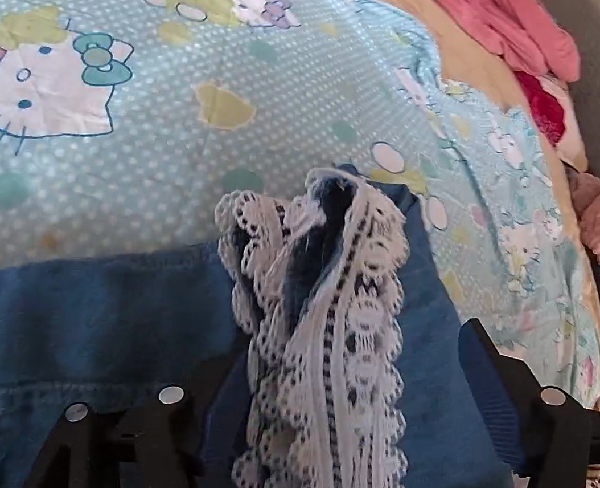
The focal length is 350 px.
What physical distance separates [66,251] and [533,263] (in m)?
0.431

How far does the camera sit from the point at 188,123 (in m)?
0.157

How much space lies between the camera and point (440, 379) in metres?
0.170

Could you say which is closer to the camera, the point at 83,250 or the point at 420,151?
the point at 83,250

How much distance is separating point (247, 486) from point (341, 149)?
187 mm

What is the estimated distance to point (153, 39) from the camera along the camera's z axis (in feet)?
0.515

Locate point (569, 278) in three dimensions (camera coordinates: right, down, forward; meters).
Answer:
(0.420, 0.057, 0.432)

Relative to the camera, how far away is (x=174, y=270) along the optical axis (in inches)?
4.72

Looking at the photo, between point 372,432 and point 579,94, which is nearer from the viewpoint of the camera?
point 372,432

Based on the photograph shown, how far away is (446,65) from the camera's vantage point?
423mm

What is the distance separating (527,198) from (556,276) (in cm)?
12.3

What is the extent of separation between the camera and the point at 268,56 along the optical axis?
0.669 ft

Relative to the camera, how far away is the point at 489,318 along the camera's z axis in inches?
9.69

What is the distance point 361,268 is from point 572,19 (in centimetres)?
181.9

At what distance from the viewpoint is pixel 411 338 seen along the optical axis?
0.172 m

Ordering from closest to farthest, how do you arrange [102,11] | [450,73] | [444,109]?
[102,11] → [444,109] → [450,73]

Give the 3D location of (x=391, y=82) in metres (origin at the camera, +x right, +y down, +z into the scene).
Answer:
(0.081, -0.150, 0.292)

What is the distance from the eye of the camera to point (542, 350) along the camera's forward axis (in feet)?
0.957

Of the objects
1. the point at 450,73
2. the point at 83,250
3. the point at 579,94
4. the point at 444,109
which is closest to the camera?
the point at 83,250

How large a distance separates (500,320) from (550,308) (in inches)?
6.16

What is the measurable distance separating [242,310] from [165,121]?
3.76 inches

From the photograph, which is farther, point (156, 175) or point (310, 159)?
point (310, 159)

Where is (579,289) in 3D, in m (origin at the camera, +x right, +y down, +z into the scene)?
(0.458, 0.080, 0.442)
